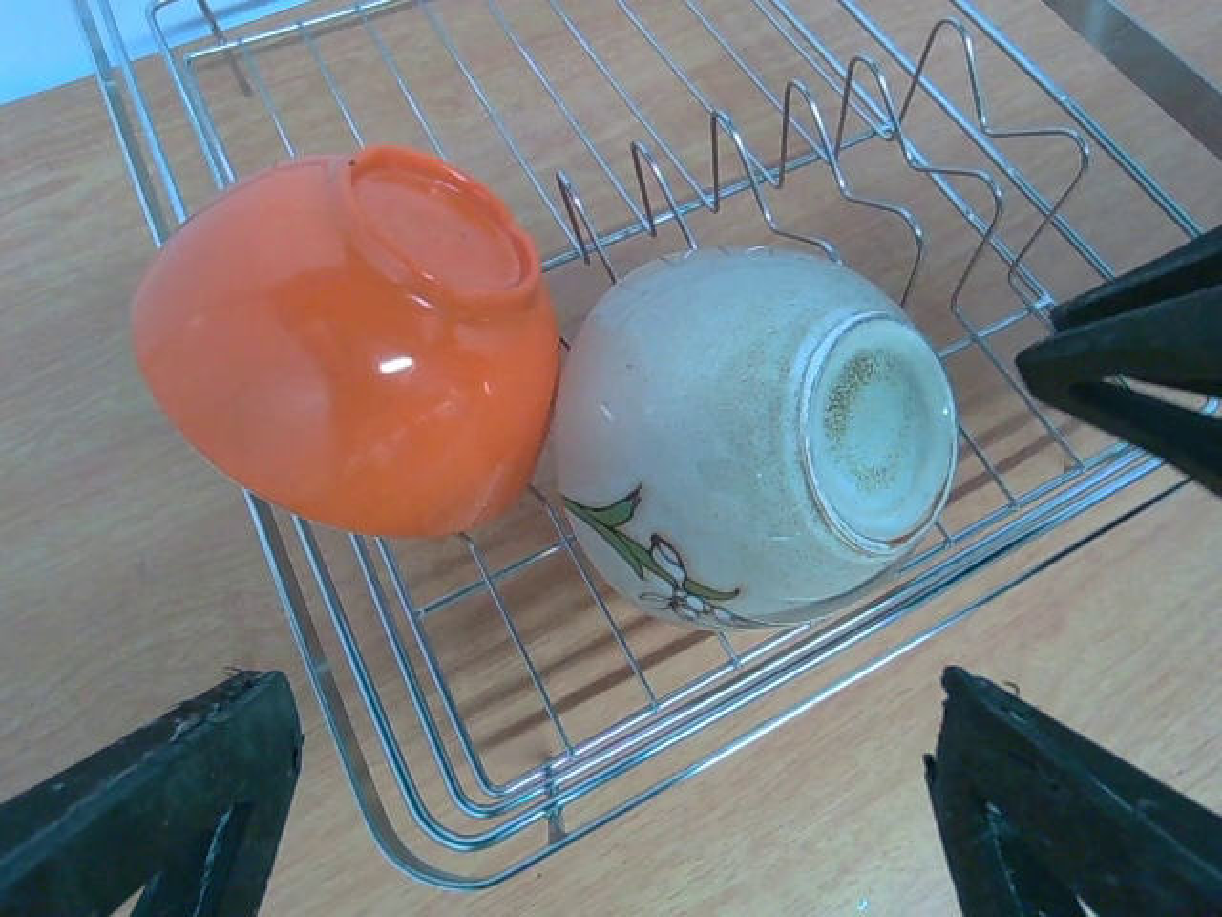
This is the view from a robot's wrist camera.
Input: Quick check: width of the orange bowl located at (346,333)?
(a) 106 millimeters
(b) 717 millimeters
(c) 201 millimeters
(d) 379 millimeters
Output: (a) 106 millimeters
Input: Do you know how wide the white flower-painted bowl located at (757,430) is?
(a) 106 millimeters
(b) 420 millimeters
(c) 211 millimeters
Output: (a) 106 millimeters
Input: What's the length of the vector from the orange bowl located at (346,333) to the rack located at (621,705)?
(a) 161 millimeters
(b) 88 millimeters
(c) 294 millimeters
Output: (a) 161 millimeters
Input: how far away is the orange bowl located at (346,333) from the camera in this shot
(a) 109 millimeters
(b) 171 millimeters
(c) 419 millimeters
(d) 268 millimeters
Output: (b) 171 millimeters
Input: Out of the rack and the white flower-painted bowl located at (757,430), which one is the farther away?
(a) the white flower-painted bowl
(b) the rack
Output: (b) the rack
